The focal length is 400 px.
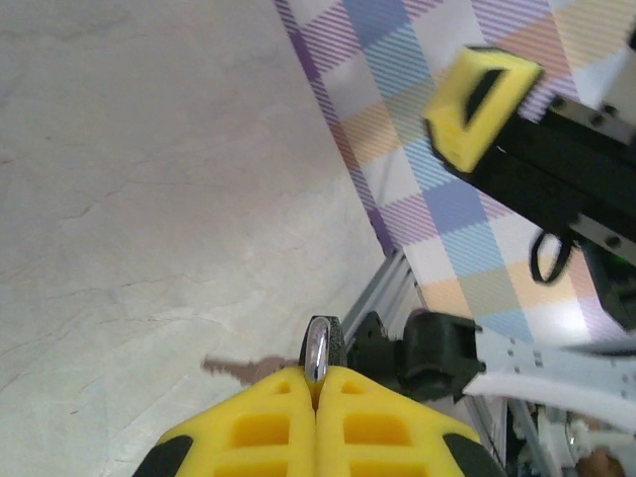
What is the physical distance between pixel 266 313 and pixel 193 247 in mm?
104

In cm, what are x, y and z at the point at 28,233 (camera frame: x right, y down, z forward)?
(-18.1, -0.3, 24.4)

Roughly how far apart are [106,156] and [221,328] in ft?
0.56

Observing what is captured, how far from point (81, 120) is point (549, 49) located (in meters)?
0.61

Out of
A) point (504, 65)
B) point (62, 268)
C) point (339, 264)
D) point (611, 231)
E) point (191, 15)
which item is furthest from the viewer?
point (339, 264)

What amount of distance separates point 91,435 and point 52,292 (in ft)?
0.30

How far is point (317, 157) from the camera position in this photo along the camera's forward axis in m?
0.59

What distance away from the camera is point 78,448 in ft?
0.76

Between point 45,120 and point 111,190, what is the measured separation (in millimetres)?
63

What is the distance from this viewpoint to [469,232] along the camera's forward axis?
0.71 metres

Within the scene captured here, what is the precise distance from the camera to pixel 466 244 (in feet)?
2.36

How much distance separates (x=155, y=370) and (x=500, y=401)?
98.6 centimetres

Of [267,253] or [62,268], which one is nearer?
[62,268]

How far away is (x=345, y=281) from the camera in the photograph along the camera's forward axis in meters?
0.56

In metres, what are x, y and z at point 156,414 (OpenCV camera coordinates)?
(-0.115, 0.125, 0.278)

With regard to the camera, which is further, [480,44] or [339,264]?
[480,44]

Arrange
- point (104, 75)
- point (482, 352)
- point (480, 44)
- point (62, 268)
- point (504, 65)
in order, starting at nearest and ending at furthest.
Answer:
point (504, 65) → point (62, 268) → point (104, 75) → point (482, 352) → point (480, 44)

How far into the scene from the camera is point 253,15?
1.830 ft

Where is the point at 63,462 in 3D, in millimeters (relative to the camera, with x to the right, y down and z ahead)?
(-147, 129, 224)

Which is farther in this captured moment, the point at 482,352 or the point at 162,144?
the point at 482,352

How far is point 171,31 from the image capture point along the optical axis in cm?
40.6

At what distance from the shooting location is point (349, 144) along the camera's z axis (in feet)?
2.43

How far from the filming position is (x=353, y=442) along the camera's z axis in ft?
0.23
